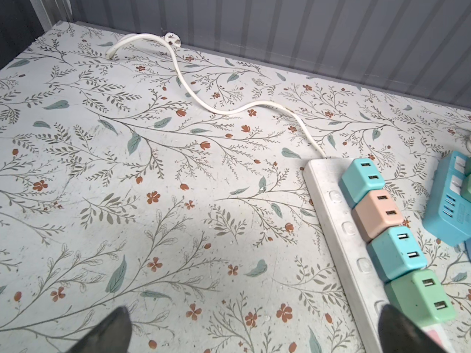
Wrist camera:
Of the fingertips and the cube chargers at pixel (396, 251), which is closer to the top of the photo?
The cube chargers at pixel (396, 251)

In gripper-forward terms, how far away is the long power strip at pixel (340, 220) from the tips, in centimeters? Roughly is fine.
About 19 centimeters

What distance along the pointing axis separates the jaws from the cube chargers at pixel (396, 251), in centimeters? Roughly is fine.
About 13 centimeters

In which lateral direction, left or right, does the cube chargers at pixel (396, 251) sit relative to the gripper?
Right

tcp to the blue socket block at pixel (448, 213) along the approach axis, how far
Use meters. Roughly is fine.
About 0.22 meters

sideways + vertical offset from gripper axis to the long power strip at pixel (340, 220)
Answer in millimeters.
Right: 109 millimeters; down: 93 millimeters

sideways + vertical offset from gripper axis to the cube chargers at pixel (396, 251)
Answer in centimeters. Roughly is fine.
Right: 14 centimeters; down: 8 centimeters

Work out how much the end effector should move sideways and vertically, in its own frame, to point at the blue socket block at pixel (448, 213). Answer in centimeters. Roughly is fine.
Right: 27 centimeters; down: 10 centimeters

